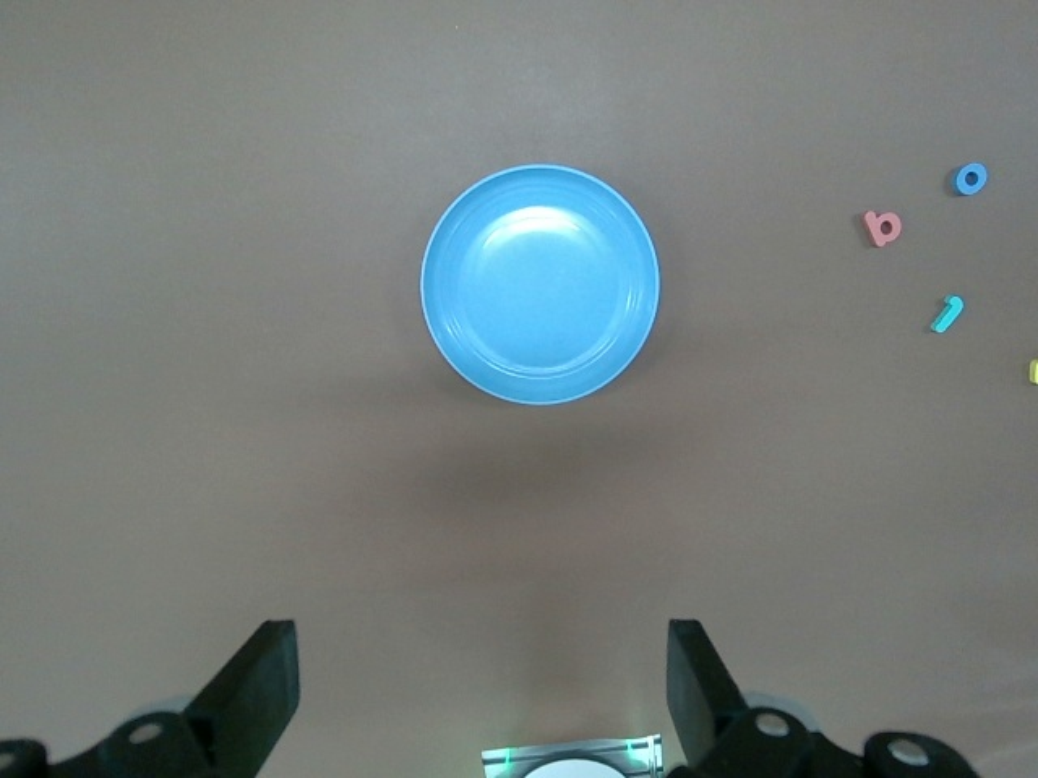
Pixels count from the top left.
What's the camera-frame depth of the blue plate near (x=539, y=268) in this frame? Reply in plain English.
In this image, the depth of the blue plate near (x=539, y=268) is roughly 53.4 cm.
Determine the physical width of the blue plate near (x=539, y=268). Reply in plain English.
Edge to edge, the blue plate near (x=539, y=268) spans 19.6 cm.
